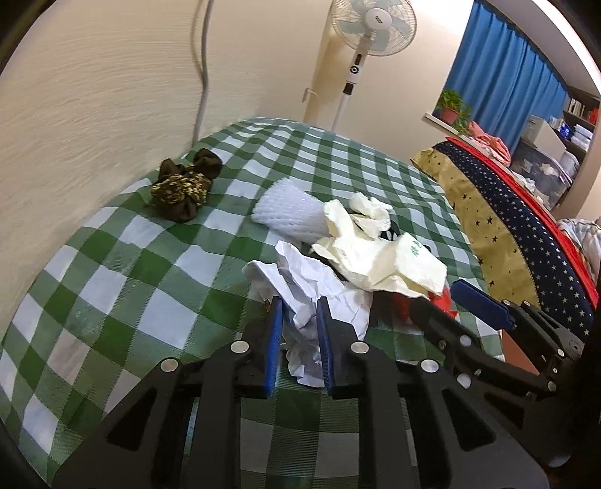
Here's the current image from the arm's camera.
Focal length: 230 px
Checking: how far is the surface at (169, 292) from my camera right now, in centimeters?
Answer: 13 centimeters.
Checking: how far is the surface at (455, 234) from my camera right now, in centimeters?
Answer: 31 centimeters.
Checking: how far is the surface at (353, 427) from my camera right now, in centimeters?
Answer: 11 centimeters.
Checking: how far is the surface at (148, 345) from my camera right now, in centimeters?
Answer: 10 centimeters.
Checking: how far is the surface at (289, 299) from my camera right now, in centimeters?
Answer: 12 centimeters.
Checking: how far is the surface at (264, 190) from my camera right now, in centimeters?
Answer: 25 centimeters.
